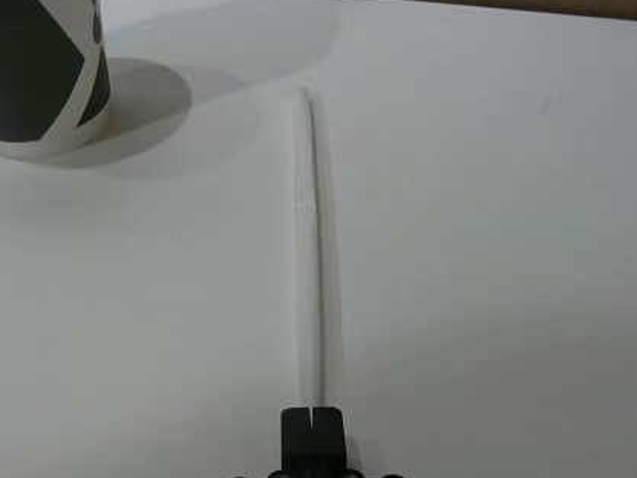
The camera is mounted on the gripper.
**Looking at this photo, is the straw @ (311, 250) farther from the camera than the surface at (152, 437)? Return a boolean.**
True

**The surface at (143, 310) or the surface at (538, 198): which one is farther away from the camera? Answer in a sentence.**
Of the surface at (143, 310) and the surface at (538, 198), the more remote from the camera is the surface at (538, 198).

**I want to know how far the surface at (394, 287) is from the camera. Use centimeters. Roughly is fine. Answer in a sentence.**
Measured from the camera, the surface at (394, 287) is 22 centimeters away.

**Tell which is farther away: the surface at (195, 252) or the surface at (427, 373). Answer in a sentence.**
Comparing the surface at (427, 373) and the surface at (195, 252), the more distant object is the surface at (195, 252).

**I need to know if the surface at (52, 324) is closer than 35 centimeters to the camera. Return a boolean.**
True

**What is the true 3D distance from the surface at (427, 373) to the straw @ (311, 250) (centimeters)? Roughly is fine. Answer in a sentence.**
Measured point to point, the surface at (427, 373) and the straw @ (311, 250) are 7 centimeters apart.

**distance from the surface at (538, 198) to the surface at (52, 324) (centimeters)? Roughly is fine. Reply in plain English.**
Straight-line distance, the surface at (538, 198) to the surface at (52, 324): 20 centimeters.

